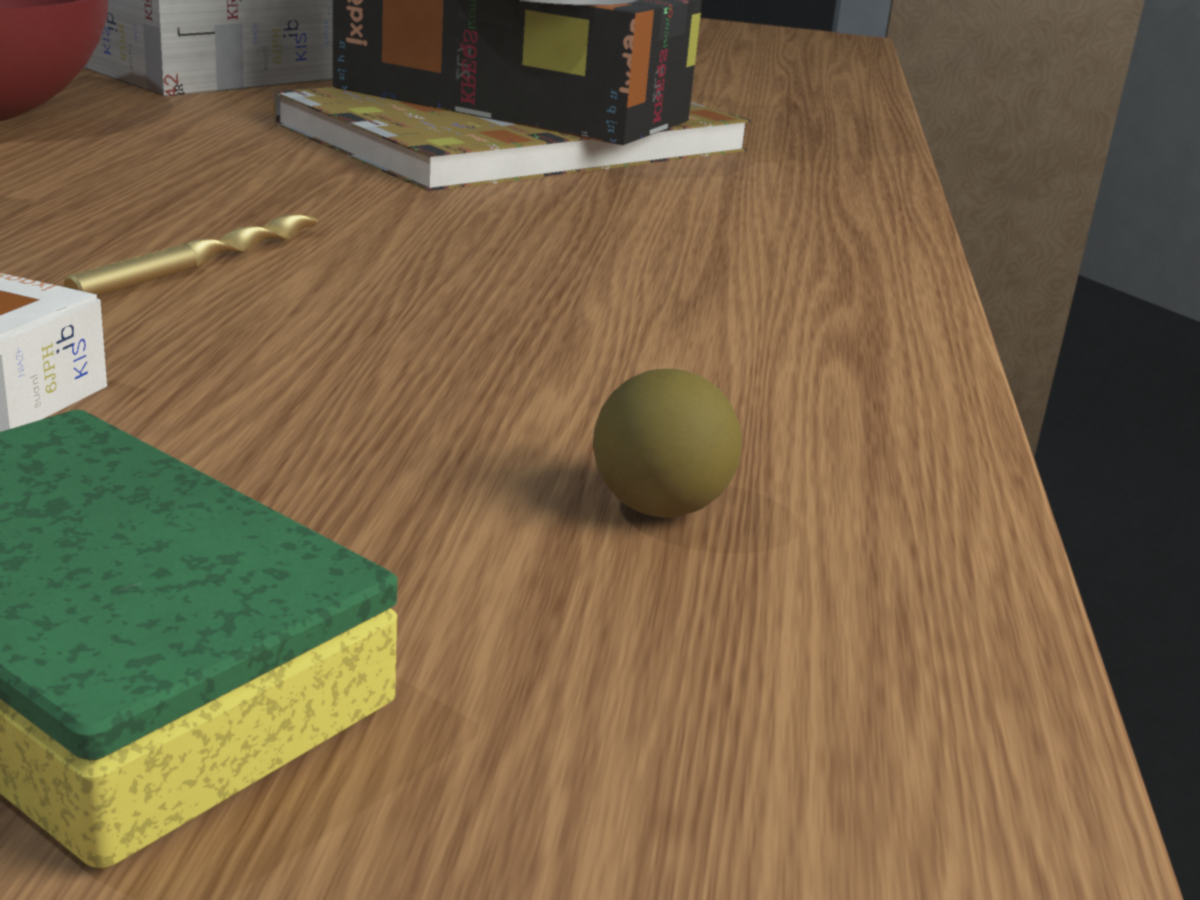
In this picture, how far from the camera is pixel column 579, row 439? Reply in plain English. Relative to the camera, pixel column 579, row 439 sits at a depth of 33.4 cm.
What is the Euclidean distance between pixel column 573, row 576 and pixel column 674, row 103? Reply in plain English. The direct distance between pixel column 573, row 576 and pixel column 674, row 103 works out to 36.3 cm.
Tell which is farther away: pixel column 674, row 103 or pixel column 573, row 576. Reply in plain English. Ranking pixel column 674, row 103 and pixel column 573, row 576 by depth, the farther comes out as pixel column 674, row 103.
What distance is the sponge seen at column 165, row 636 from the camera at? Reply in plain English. The distance from the camera to the sponge seen at column 165, row 636 is 20.0 cm.
